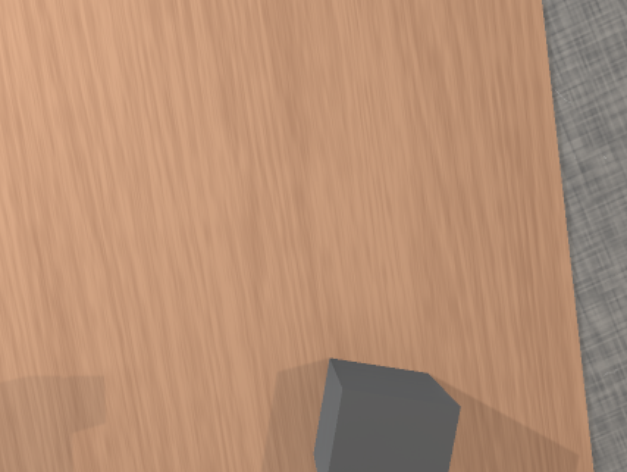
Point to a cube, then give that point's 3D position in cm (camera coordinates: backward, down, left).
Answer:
(386, 435), at (-24.9, 8.2, -3.0)

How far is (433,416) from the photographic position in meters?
0.25

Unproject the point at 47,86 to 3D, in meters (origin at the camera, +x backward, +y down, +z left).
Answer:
(-0.276, -0.070, 0.125)

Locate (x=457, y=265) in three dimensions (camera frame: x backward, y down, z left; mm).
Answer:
(-297, 14, -69)

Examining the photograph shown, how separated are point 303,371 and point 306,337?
17mm

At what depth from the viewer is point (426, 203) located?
29.4cm

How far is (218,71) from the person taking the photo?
0.927 ft

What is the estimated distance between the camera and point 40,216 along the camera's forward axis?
279mm

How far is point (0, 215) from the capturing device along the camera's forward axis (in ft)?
0.91

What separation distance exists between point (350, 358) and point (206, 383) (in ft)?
0.23

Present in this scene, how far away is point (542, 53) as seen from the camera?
0.29 meters

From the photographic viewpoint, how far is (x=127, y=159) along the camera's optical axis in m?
0.28

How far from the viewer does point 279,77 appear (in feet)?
0.94
